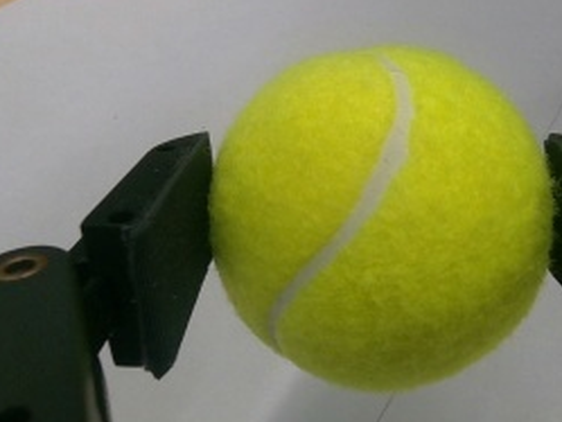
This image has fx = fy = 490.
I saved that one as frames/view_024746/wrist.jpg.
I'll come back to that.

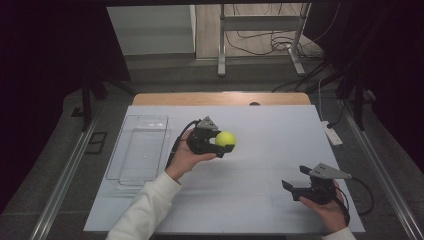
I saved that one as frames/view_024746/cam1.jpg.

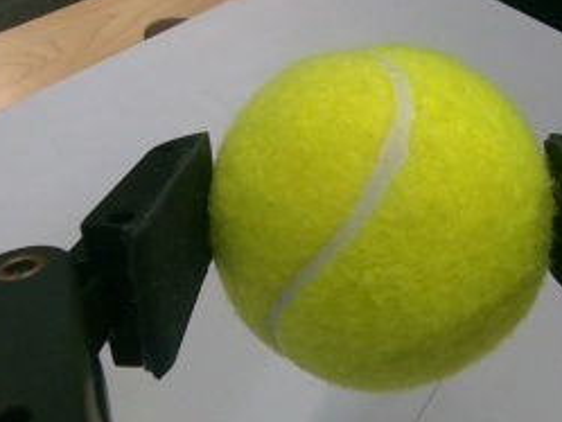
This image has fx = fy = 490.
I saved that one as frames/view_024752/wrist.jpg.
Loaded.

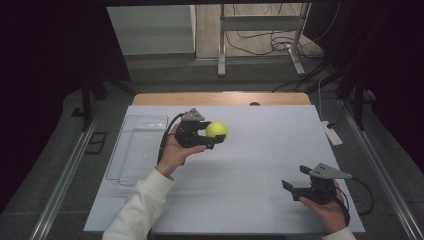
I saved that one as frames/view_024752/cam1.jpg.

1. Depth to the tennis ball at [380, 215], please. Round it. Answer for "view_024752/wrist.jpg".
3 inches
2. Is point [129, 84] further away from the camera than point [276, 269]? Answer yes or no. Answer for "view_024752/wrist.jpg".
yes
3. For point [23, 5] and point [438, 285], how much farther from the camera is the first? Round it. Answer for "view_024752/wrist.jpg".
58 inches
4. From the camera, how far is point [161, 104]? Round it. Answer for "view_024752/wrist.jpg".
13 inches
